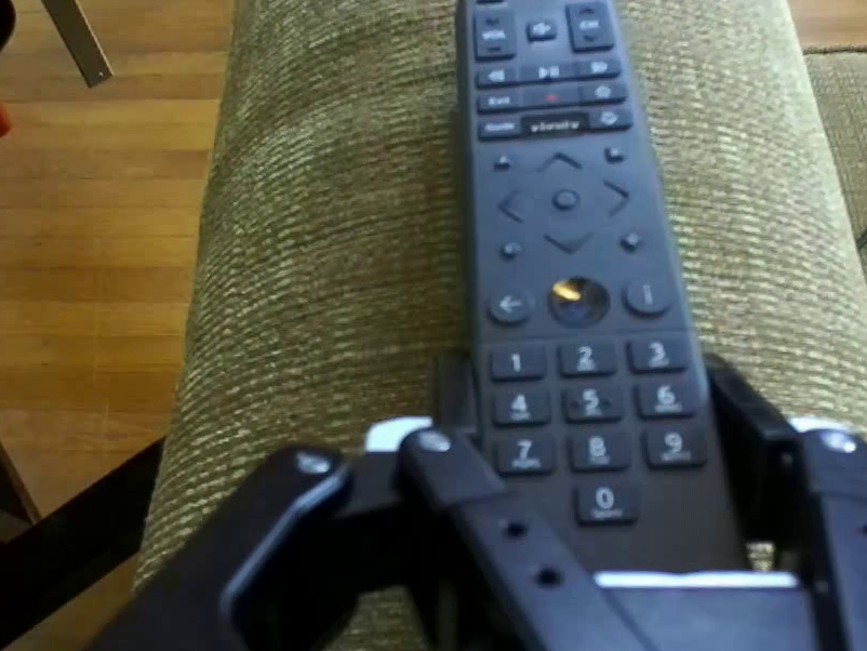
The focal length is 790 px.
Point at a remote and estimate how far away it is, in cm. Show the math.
Location: (568, 165)
Edges: (471, 309), (678, 263)
Span in pixels = sqrt((678 - 471)^2 + (309 - 263)^2) = 212 px
True span ≈ 4.5 cm
Depth = focal length * true span / span in pixels = 790 * 4.5 / 212 = 16.8 cm
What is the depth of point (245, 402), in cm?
21.7
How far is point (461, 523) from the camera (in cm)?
9.7
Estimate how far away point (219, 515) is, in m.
0.106
